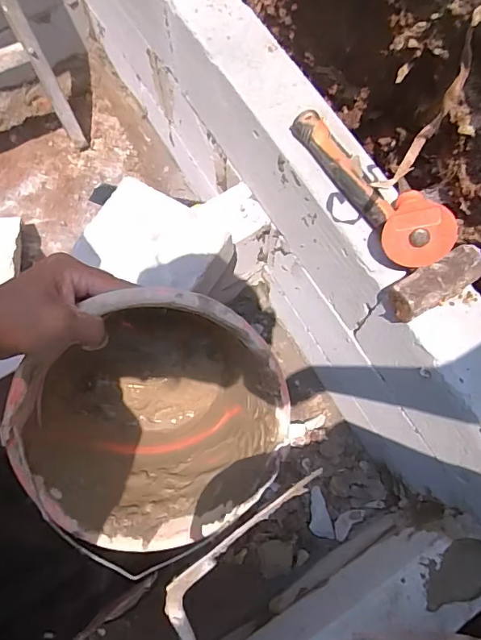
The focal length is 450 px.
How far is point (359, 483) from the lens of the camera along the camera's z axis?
104.5 centimetres

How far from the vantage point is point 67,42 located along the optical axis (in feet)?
4.367

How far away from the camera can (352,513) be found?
102.4 cm

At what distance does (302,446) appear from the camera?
1.113 m

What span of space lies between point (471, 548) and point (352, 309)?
399 millimetres

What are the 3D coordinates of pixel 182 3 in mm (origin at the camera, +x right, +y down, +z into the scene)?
(-92, -506, 724)

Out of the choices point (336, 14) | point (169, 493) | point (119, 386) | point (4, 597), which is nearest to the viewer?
point (4, 597)

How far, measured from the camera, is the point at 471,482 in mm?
638

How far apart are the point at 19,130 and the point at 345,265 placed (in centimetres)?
125.3

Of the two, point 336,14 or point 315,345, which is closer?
point 336,14

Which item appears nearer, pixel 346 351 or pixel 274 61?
pixel 274 61

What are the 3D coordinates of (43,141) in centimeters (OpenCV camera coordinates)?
(-61.5, -56.0, 142.0)

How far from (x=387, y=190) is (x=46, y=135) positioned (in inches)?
47.85

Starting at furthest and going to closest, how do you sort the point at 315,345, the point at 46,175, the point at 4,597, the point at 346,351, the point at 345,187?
1. the point at 46,175
2. the point at 315,345
3. the point at 346,351
4. the point at 345,187
5. the point at 4,597

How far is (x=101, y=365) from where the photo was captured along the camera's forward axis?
535 millimetres

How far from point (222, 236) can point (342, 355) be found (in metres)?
0.335

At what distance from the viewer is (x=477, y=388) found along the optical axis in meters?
0.537

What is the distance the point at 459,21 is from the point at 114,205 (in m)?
0.501

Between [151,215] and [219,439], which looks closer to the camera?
[219,439]

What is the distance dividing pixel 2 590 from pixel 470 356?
538 millimetres

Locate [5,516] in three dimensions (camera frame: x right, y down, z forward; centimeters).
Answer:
(-24.6, 20.5, 47.4)

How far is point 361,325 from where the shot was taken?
71.3cm

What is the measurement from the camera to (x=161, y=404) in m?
0.555
